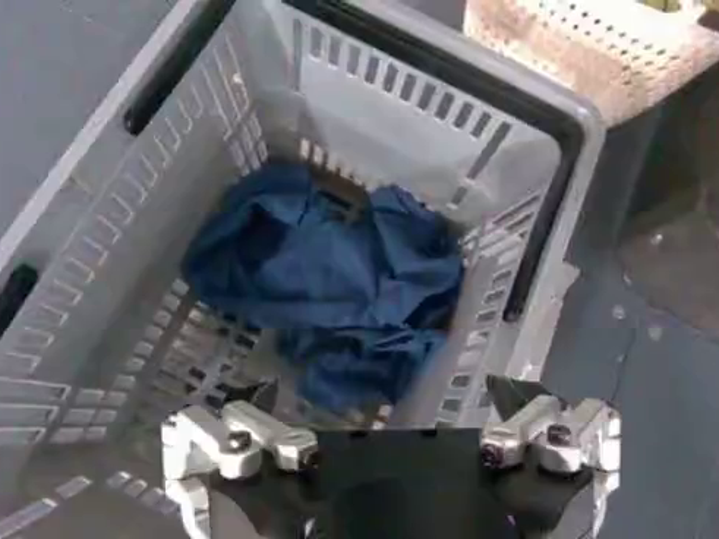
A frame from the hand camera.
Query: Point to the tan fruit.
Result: This photo doesn't show any tan fruit.
Query: Which one is more in the foreground, point [188, 362] or point [24, 62]?
Result: The closer one is point [188, 362].
Query: Is it the case that point [289, 28] lies farther from the camera than point [242, 217]?
Result: No
Query: How far does point [204, 185] sit from the blue cloth seen at [322, 277]? Roughly is fine.
Result: About 138 mm apart.
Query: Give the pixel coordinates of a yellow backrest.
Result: I'd need a view that shows the yellow backrest, and this one doesn't.
